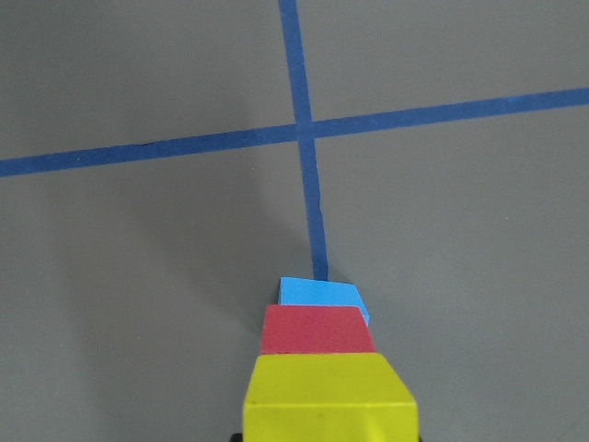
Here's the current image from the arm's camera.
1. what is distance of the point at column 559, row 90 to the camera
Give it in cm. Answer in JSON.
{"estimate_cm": 25}
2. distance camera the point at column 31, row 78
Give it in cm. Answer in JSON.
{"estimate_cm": 25}
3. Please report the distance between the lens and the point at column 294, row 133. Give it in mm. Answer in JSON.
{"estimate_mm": 256}
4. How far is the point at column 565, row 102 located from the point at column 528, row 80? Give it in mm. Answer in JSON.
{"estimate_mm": 27}
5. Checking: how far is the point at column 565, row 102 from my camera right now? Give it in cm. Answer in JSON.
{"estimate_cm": 26}
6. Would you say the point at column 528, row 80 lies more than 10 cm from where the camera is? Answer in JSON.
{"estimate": true}
